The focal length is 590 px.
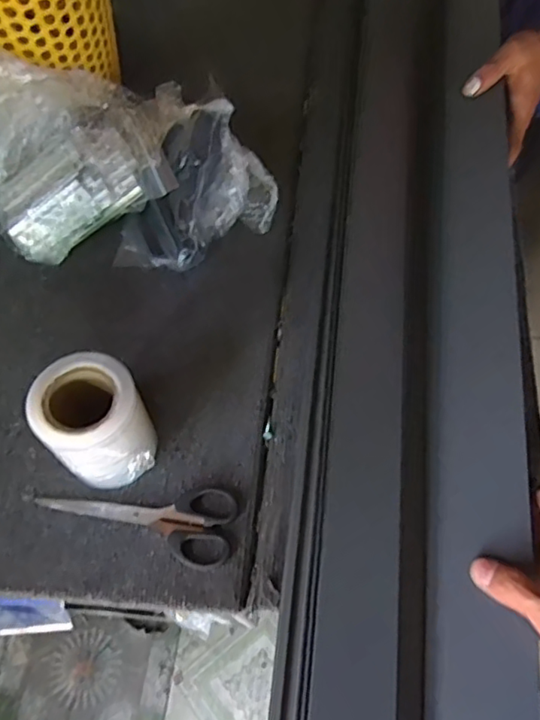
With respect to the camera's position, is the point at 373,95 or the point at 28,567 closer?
the point at 28,567

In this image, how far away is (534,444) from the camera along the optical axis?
1.761 feet

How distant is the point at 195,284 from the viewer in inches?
24.26

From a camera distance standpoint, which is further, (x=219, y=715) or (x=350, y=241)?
(x=219, y=715)

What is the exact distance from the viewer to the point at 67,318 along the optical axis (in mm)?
605

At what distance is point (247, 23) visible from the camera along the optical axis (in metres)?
0.81

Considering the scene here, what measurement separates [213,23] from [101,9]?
0.23m

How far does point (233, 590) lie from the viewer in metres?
0.48

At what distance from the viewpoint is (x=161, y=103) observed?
0.64m

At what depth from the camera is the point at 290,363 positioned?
22.92 inches

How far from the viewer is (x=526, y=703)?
0.36m

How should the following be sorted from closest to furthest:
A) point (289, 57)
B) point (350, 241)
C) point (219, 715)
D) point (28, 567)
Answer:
point (28, 567)
point (350, 241)
point (289, 57)
point (219, 715)

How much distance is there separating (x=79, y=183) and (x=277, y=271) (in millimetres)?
216

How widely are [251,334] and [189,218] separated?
13.3 centimetres

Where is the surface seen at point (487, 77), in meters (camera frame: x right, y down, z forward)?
(0.220, -0.284, 0.589)

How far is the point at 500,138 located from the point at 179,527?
480mm

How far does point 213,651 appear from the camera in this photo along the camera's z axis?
53.41 inches

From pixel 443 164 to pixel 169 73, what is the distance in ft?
1.27

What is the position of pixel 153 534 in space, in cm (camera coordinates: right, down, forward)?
(-9.7, 14.7, 50.0)

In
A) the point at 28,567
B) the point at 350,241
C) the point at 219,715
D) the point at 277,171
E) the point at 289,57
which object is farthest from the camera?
the point at 219,715

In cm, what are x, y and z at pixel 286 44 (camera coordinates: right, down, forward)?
(2.4, -41.9, 79.5)

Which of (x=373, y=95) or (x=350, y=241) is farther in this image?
(x=373, y=95)

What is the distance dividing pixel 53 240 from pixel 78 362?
0.20 m
